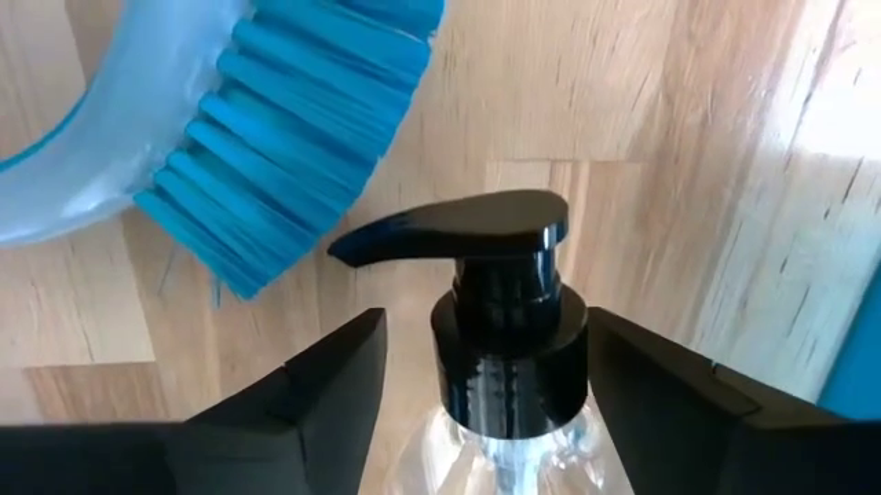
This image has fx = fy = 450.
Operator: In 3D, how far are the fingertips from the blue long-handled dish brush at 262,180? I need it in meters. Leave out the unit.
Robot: 0.062
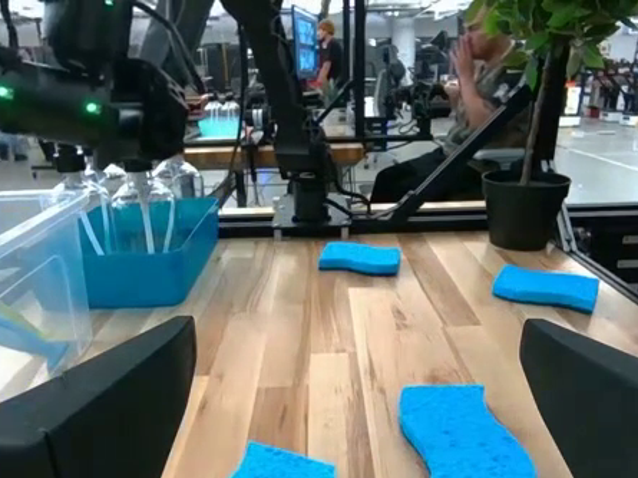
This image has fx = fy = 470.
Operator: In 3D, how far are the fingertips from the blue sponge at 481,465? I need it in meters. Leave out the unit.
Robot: 0.226
